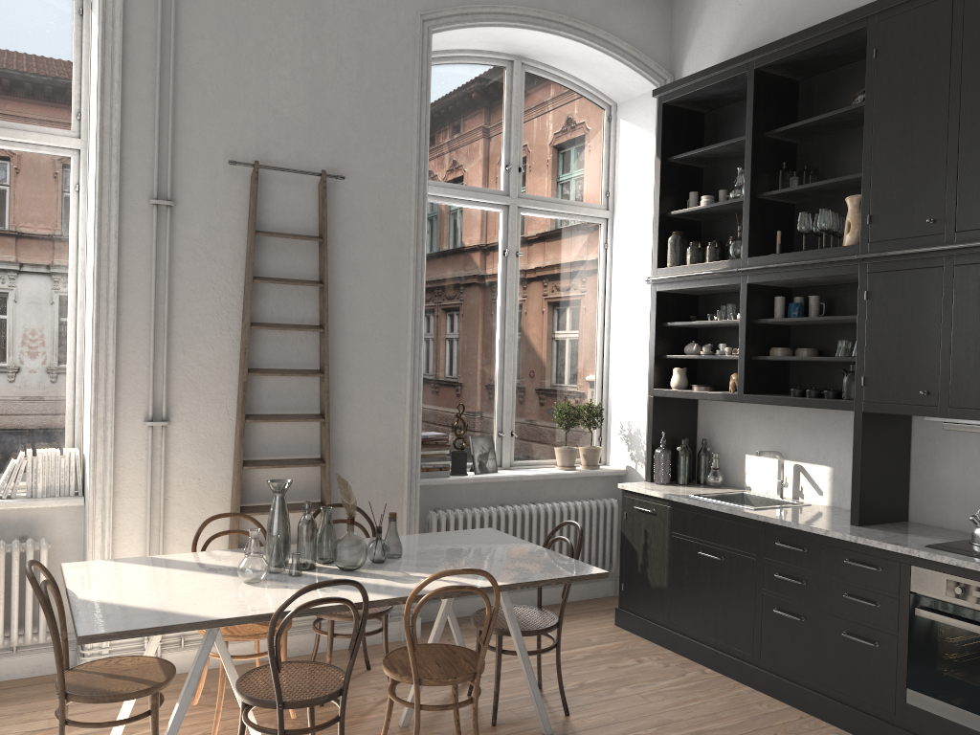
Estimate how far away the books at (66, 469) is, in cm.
463.1
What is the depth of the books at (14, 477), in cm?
448.9
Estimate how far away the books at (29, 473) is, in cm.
454.4
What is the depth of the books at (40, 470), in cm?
454.0
